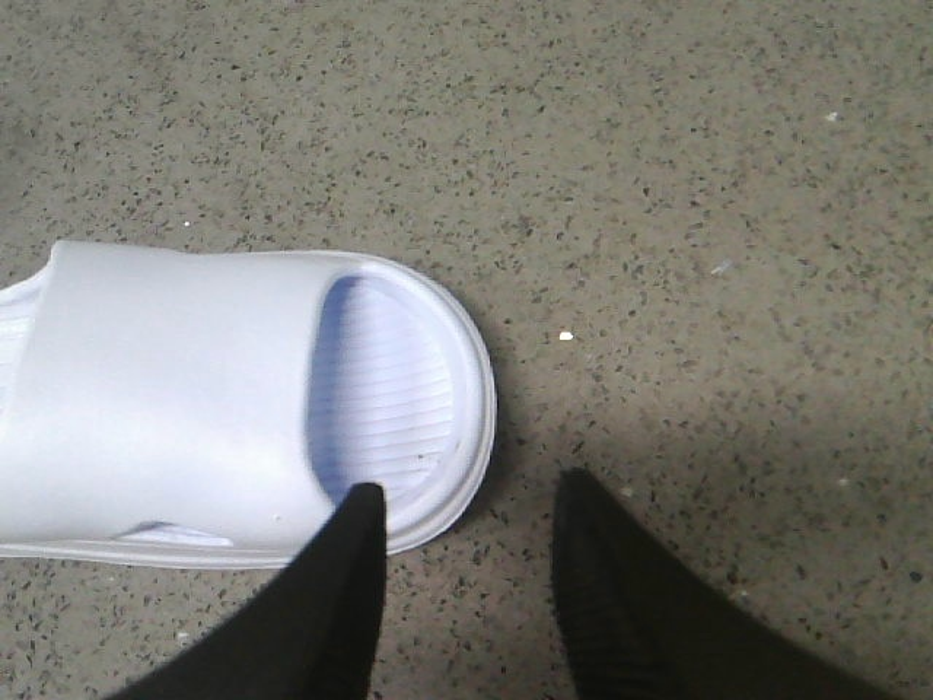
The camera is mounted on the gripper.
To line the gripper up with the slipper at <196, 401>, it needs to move 0.072m to the left.
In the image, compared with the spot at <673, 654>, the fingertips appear higher.
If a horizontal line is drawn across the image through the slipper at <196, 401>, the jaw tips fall below it.
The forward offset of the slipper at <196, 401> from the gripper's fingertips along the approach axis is 0.072m.
